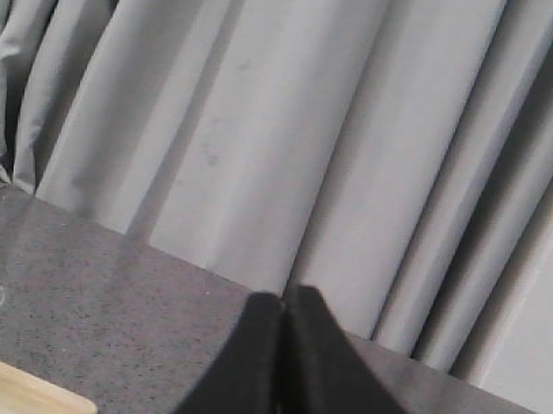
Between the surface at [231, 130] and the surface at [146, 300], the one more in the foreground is the surface at [146, 300].
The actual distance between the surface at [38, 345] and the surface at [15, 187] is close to 31 cm.
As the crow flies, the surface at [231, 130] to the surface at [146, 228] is 15 cm.
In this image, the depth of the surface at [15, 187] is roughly 74 cm.
